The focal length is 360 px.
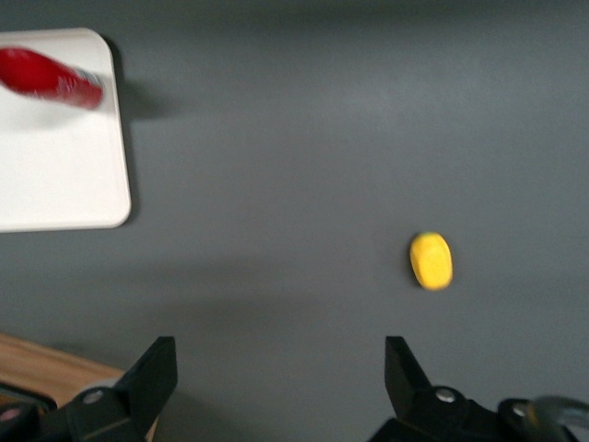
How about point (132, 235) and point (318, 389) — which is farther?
point (318, 389)

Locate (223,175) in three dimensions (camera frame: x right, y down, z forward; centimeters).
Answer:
(-10.8, -6.6, 50.9)

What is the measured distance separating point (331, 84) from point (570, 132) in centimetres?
34.1

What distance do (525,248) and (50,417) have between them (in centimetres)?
58.7

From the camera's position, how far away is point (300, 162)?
0.504 m

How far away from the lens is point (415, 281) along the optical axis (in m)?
0.533

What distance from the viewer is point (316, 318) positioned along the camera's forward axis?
54.7 centimetres

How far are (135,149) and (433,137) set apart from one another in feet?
1.381

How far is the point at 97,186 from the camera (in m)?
0.511

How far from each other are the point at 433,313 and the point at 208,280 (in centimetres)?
34.9

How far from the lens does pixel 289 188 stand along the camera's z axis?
51.1 centimetres

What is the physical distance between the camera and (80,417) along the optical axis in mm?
88

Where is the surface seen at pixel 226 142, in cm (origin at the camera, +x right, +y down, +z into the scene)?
(-10.1, -11.2, 50.0)

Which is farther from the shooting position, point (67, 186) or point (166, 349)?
point (67, 186)

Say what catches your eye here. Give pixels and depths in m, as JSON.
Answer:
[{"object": "bottle", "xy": [49, 77], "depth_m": 0.384}, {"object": "tray", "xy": [58, 176], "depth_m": 0.509}]

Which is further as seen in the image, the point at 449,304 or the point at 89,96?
the point at 449,304

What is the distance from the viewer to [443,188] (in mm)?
508

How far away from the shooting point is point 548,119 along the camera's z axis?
0.489 m
